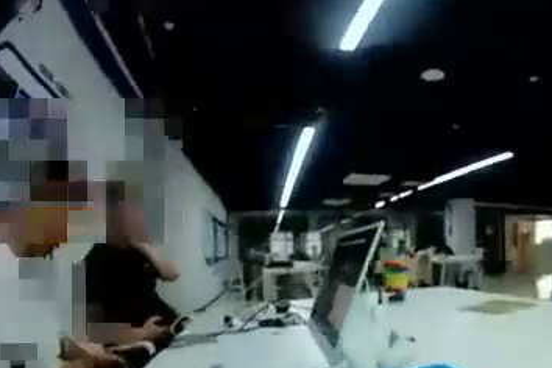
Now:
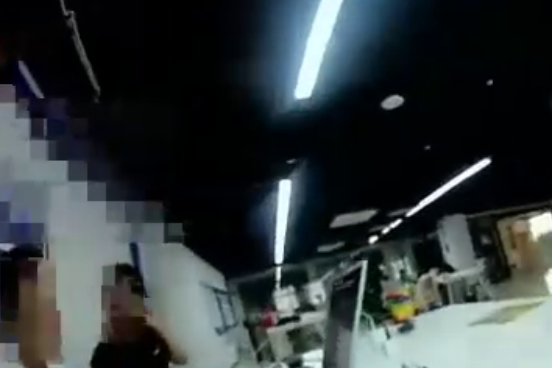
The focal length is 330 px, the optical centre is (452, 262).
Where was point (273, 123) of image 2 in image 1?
[310, 70]
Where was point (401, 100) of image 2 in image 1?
[441, 75]
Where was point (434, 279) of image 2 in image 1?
[430, 257]
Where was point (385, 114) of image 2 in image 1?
[423, 85]
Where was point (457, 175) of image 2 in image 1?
[477, 161]
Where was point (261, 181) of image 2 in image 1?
[284, 123]
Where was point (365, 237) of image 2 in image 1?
[373, 201]
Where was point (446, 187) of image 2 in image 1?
[463, 171]
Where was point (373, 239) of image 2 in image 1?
[380, 204]
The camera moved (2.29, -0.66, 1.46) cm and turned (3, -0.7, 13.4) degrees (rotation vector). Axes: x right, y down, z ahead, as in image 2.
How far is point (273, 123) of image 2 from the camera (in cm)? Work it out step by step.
Match in image 1: (310, 70)
Lens distortion: too large to triangulate
Depth by eye ≈ 260.7 cm
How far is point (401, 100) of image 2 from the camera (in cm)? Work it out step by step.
Match in image 1: (441, 75)
Lens distortion: too large to triangulate
Depth by eye ≈ 292.0 cm
